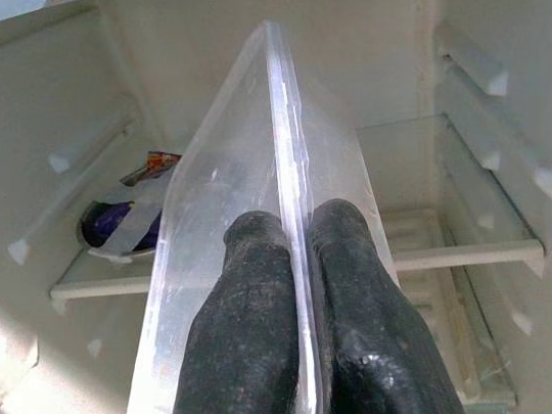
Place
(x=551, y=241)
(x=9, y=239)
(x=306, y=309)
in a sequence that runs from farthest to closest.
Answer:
(x=9, y=239), (x=551, y=241), (x=306, y=309)

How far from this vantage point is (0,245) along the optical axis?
1.003 ft

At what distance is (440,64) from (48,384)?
1.506 feet

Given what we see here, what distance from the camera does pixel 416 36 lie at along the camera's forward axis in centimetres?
41.3

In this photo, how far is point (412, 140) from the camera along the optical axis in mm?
476

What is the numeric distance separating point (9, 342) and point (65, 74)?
0.246 meters

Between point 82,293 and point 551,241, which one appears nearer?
point 551,241

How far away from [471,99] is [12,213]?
0.384m

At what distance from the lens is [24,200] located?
330 mm

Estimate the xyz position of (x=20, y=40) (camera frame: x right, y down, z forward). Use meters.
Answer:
(-0.218, -0.142, 0.343)

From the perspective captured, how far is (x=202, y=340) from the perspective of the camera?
0.060 m

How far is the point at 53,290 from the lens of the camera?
0.335 m

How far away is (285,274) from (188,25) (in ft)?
1.435

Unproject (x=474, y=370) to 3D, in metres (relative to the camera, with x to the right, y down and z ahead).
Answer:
(0.173, 0.143, 0.362)

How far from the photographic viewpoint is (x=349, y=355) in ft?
0.192

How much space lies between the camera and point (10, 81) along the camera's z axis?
1.079 ft

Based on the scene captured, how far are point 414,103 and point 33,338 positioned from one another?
0.427m

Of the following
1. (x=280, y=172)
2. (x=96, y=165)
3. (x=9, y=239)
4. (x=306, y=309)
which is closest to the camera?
(x=306, y=309)

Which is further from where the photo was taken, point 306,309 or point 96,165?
point 96,165

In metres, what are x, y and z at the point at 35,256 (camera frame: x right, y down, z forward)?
(-0.198, 0.041, 0.333)

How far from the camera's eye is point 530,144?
26.1cm
